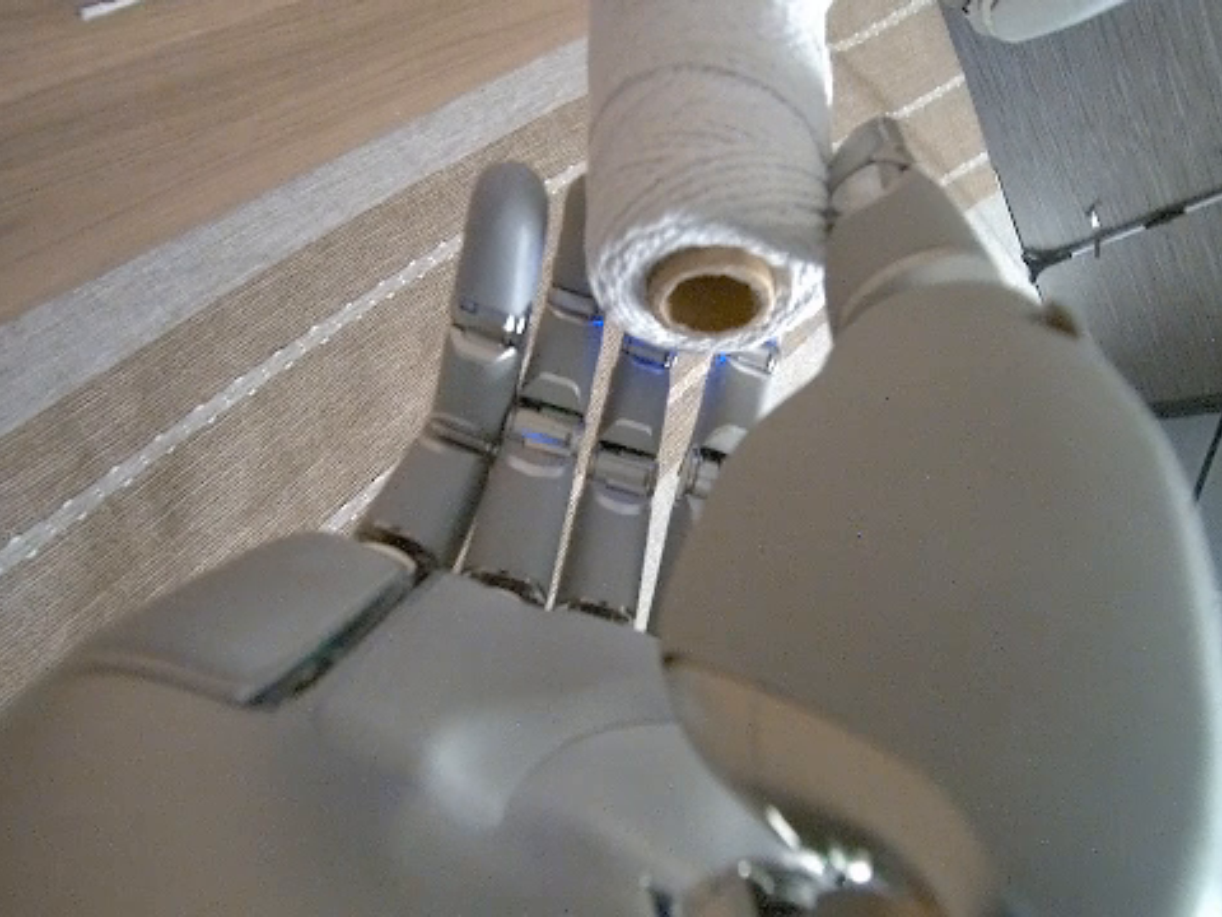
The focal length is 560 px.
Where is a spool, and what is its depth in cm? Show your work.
Pixel: (709, 149)
Edge pixels: (586, 175), (828, 175)
Size in the image = 828 - 586 = 242 px
Physical size: about 4.3 cm
Distance from the camera = focal length * physical size / size in the image = 560 * 4.3 / 242 = 10.0 cm
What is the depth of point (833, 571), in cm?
5.5
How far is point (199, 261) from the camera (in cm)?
37.6
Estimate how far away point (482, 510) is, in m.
0.106
